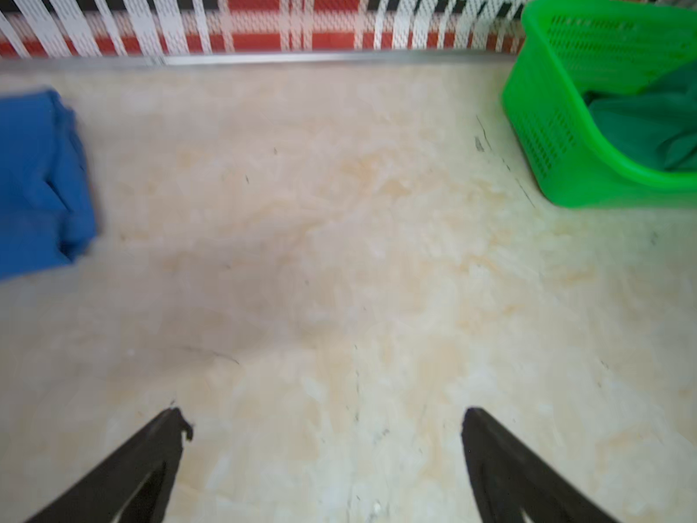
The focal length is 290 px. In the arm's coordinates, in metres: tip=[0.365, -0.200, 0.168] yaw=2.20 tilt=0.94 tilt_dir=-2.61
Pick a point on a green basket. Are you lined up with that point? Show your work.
Green basket: at (545, 136)
Where the gripper would land, going straight down: (289, 422)
Gap right in the image: about 0.278 m
Gap up in the image: about 0.270 m
Image right, in the arm's axes = (cos(yaw), sin(yaw)) = (cos(2.20), sin(2.20)) = (-0.589, 0.808)
Image up, in the arm's axes = (-sin(yaw), cos(yaw)) = (-0.808, -0.589)
Move = gap right * image right + gap up * image up = 0.278 * (-0.589, 0.808) + 0.270 * (-0.808, -0.589) = (-0.382, 0.066) m
New position = tip + move = (0.365, -0.200) + (-0.382, 0.066) = (-0.017, -0.134) m
Length of the move = sqrt((-0.382)^2 + 0.066^2) = 0.388 m
Lined up (within 0.02 m)? 0.388 >= 0.02, so no
